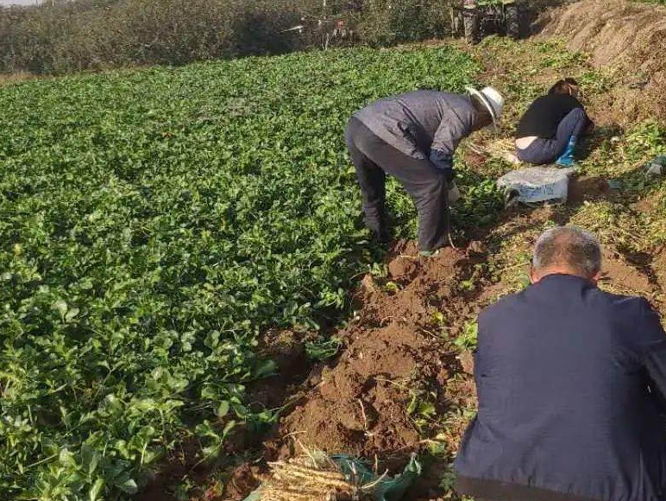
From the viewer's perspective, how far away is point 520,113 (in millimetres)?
10838

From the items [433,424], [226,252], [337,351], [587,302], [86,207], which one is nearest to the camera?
[587,302]

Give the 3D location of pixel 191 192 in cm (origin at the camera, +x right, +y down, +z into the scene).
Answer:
(-153, -63, 745)

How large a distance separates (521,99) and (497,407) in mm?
10170

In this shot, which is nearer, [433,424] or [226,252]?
[433,424]

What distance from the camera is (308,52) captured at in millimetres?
26037

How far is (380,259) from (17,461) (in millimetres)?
3539

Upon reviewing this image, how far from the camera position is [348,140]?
594cm

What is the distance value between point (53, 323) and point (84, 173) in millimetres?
4758

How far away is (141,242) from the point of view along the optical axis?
643cm

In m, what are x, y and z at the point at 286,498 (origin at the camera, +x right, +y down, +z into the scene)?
(-0.20, 1.06, 2.90)

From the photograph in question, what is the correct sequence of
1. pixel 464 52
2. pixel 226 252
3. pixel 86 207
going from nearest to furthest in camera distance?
pixel 226 252 < pixel 86 207 < pixel 464 52

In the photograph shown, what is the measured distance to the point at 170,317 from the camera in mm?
4641

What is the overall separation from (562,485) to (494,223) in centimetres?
447

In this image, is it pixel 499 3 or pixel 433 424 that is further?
pixel 499 3

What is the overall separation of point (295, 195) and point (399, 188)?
3.56 ft

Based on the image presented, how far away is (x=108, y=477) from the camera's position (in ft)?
10.6

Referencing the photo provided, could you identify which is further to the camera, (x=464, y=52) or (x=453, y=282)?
(x=464, y=52)

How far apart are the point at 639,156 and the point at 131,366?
605 cm

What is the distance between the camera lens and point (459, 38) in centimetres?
2620

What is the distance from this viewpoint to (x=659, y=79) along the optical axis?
932 centimetres

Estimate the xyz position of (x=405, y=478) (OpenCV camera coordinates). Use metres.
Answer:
(0.35, 1.11, 3.30)

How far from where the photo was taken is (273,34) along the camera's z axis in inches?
1275
